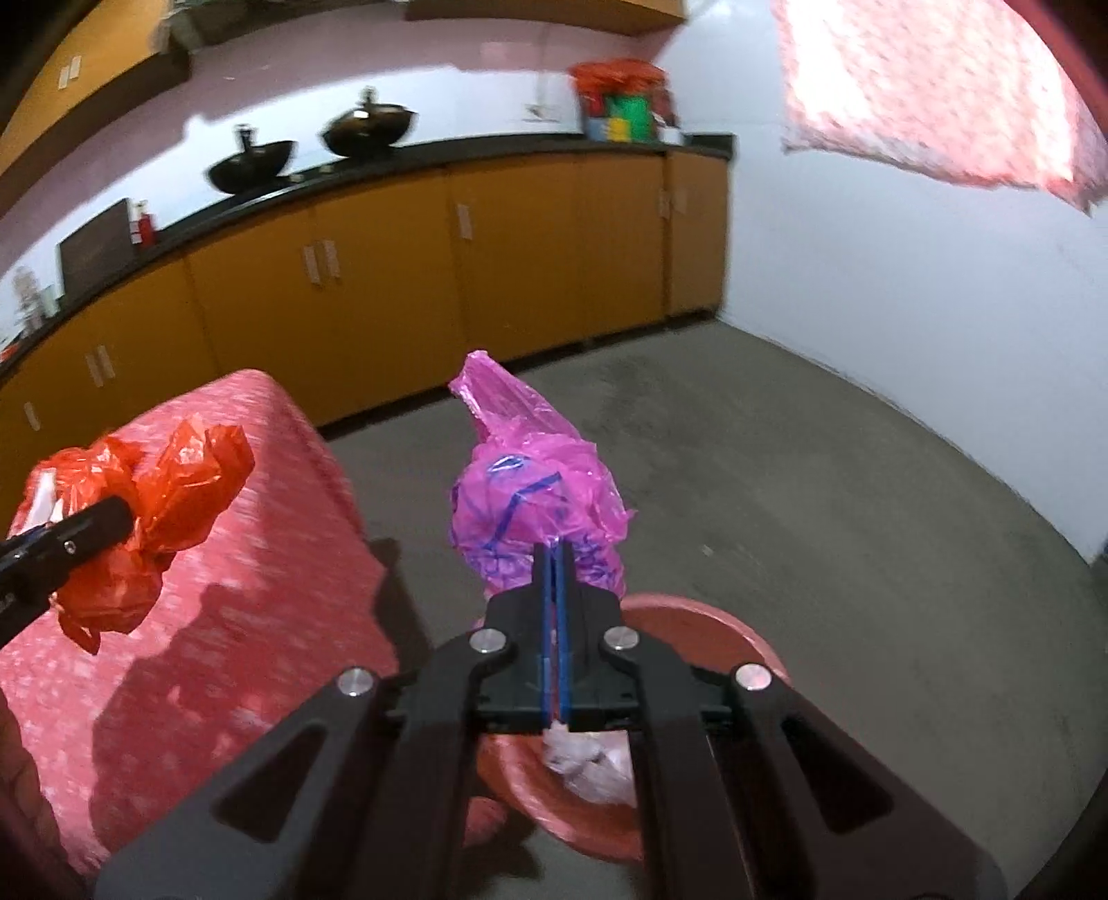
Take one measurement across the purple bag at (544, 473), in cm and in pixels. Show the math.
Actual size ≈ 5.4 cm
Endpoints: (461, 474), (610, 473)
Apparent size = √((610 − 461)² + (474 − 473)²) = 149 px
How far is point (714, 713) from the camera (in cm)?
6.2
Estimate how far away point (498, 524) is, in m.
0.136
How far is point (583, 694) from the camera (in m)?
0.068
